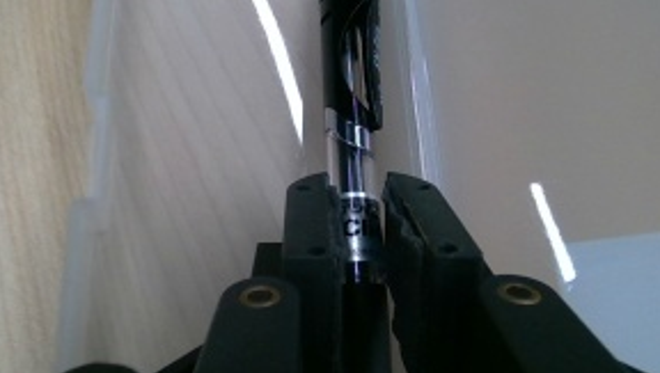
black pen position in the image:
<351, 42>
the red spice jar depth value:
red spice jar not found
